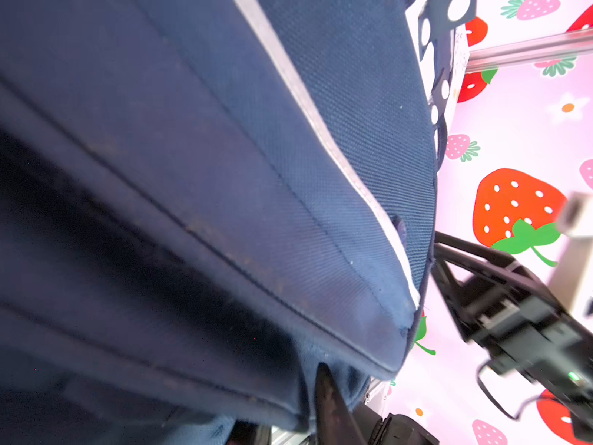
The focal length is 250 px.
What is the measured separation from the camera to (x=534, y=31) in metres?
0.563

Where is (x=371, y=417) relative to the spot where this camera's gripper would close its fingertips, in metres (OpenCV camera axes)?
(0.131, 0.261, 0.325)

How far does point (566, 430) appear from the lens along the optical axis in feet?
1.564

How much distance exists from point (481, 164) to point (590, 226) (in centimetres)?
53.5

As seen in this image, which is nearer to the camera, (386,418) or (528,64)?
(386,418)

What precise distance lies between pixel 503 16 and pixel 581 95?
0.226m

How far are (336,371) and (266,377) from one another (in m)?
0.037

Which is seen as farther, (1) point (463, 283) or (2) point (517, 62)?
(2) point (517, 62)

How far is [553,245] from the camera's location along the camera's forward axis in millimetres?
528

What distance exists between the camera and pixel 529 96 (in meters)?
0.595

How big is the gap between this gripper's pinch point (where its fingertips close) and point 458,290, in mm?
189

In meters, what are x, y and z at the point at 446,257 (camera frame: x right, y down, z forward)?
(0.131, 0.030, 0.215)

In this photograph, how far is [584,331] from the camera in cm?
17.2

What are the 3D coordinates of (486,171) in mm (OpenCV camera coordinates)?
(474, -117, 625)

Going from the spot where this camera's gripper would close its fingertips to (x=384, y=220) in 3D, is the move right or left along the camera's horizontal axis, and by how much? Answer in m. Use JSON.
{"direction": "right", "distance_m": 0.036}

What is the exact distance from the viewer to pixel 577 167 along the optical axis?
20.65 inches

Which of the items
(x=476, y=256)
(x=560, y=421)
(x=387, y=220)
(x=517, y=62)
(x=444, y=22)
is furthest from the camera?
(x=517, y=62)

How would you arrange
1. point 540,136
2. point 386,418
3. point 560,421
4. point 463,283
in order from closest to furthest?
point 463,283
point 386,418
point 560,421
point 540,136

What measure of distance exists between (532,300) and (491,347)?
0.050 metres

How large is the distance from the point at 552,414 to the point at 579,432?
462mm

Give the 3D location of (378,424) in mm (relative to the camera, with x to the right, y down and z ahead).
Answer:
(138, 319, 405)

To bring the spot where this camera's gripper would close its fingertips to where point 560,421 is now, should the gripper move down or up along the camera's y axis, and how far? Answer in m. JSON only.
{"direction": "down", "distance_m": 0.318}

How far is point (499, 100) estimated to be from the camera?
631mm

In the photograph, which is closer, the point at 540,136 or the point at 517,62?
the point at 540,136

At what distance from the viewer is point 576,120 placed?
21.15 inches

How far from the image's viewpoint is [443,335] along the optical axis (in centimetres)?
62.9

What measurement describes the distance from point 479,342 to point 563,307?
62 millimetres
